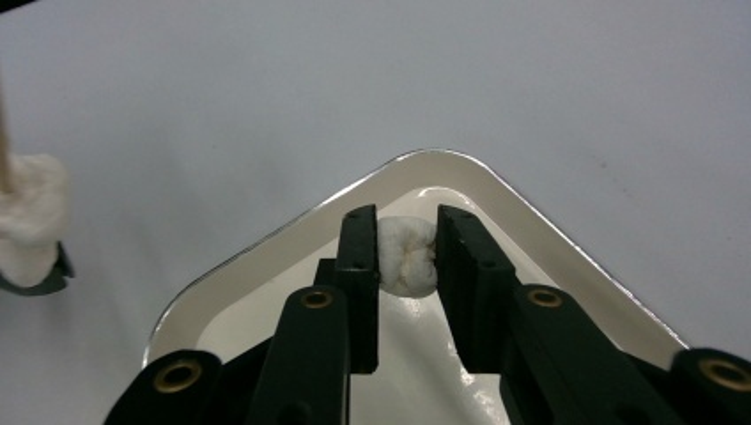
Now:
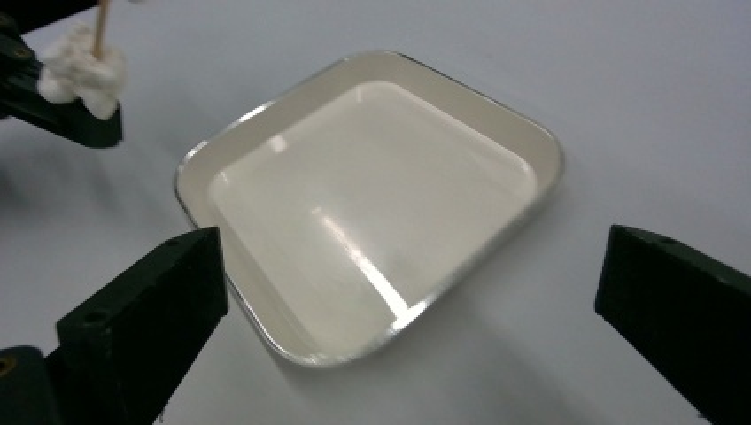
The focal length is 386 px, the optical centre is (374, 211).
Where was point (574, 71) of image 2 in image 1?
[735, 218]
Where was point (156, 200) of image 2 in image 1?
[120, 348]
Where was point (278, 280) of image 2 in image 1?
out of view
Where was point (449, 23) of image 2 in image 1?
[541, 90]
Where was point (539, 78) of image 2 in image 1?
[679, 222]
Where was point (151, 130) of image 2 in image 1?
[125, 210]
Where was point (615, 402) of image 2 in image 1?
out of view
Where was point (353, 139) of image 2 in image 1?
hidden
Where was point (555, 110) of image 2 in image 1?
[707, 292]
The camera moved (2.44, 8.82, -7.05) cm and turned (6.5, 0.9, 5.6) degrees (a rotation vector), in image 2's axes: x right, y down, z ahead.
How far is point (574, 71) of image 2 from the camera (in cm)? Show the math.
Match in image 1: (735, 218)
Lens distortion: small
With the camera's turn undone = (735, 218) rotated by (-6.5, -0.9, -5.6) degrees = (726, 227)
Disparity in y = 227 - 71 = 156 px
Pixels from centre = 227 - 211 = 16 px
Depth = (focal length * move down - pixels from centre * move ahead) / disparity = (386 * 8.82 - 16 * (-7.05)) / 156 = (3404.52 - (-112.8)) / 156 = 3517.32 / 156 = 22.5 cm
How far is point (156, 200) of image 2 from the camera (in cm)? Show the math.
Match in image 1: (120, 348)
Lens distortion: small
With the camera's turn undone = (120, 348) rotated by (-6.5, -0.9, -5.6) degrees = (115, 428)
Disparity in y = 428 - 200 = 228 px
Pixels from centre = 428 - 211 = 217 px
Depth = (focal length * move down - pixels from centre * move ahead) / disparity = (386 * 8.82 - 217 * (-7.05)) / 228 = (3404.52 - (-1529.85)) / 228 = 4934.37 / 228 = 21.6 cm
